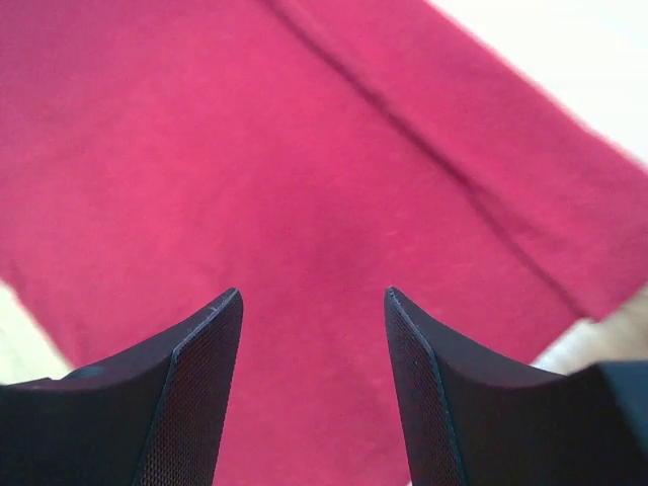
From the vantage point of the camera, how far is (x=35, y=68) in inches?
13.36

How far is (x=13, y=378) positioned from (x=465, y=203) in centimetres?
38.4

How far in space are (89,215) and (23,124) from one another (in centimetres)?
10.5

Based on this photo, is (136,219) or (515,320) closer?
(515,320)

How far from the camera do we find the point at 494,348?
270mm

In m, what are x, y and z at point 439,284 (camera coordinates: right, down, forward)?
(0.079, 0.027, 0.278)

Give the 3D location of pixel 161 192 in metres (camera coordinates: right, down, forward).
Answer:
(-0.131, -0.041, 0.314)

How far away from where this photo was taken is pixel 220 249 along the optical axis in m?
0.303

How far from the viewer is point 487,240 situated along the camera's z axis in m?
0.276

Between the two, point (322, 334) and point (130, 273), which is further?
point (130, 273)

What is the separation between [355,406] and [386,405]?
21mm

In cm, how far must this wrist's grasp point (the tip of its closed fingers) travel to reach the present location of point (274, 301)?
15.0

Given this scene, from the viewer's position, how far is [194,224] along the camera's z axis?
0.308m

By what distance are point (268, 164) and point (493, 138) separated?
0.165 metres

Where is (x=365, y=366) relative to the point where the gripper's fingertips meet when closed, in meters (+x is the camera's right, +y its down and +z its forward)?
(0.033, 0.066, 0.132)

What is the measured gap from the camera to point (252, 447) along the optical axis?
288 millimetres

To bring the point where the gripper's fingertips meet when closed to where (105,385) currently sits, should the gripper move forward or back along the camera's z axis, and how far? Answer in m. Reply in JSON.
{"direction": "back", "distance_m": 0.085}

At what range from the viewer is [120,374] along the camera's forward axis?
73 millimetres

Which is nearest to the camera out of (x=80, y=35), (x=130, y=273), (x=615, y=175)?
(x=615, y=175)

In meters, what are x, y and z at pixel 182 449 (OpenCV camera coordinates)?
(-0.032, 0.045, 0.088)

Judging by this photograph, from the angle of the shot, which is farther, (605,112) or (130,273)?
(130,273)

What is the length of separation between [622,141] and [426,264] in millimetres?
157

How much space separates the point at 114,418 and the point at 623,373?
2.59 inches

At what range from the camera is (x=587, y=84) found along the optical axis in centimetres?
27.5

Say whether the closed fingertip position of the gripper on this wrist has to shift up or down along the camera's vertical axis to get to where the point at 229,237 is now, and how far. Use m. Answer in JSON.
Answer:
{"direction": "up", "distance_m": 0.026}

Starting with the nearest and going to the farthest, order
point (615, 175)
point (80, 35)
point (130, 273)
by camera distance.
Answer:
1. point (615, 175)
2. point (130, 273)
3. point (80, 35)

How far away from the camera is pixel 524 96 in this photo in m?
0.280
